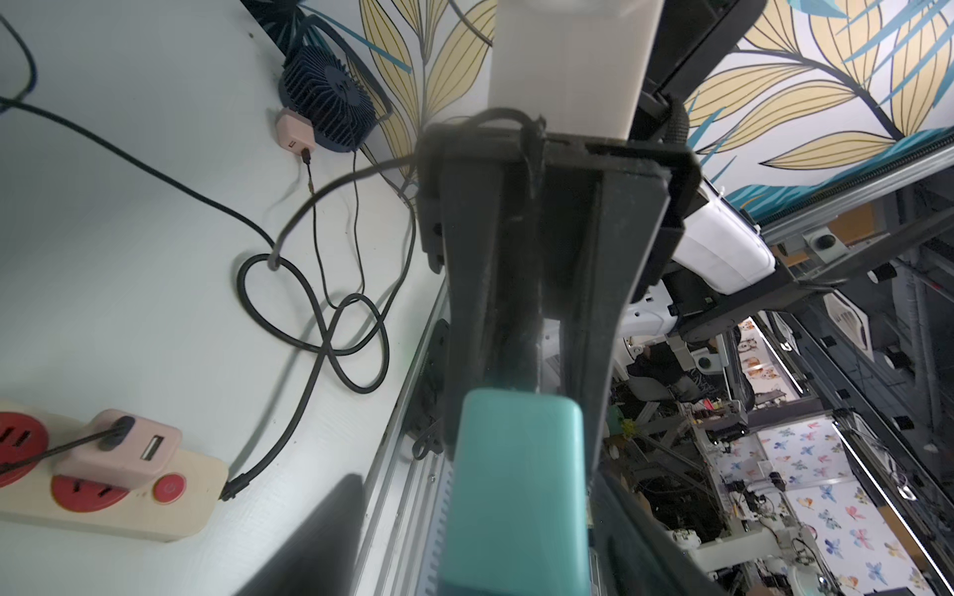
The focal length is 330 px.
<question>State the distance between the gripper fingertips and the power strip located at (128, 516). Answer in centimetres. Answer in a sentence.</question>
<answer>The distance from the fingertips to the power strip located at (128, 516) is 24 centimetres.</answer>
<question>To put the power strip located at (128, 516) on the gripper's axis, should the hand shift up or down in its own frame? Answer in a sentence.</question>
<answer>For pointing at the power strip located at (128, 516), the required vertical shift in the end effector's frame is down.</answer>
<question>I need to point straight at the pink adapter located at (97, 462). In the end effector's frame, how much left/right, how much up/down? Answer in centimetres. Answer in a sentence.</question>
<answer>Aligning the claw with the pink adapter located at (97, 462) in the tool frame takes 19 centimetres left and 6 centimetres down.</answer>
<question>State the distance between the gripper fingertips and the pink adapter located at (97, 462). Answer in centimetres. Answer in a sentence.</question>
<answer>The distance from the fingertips to the pink adapter located at (97, 462) is 21 centimetres.</answer>
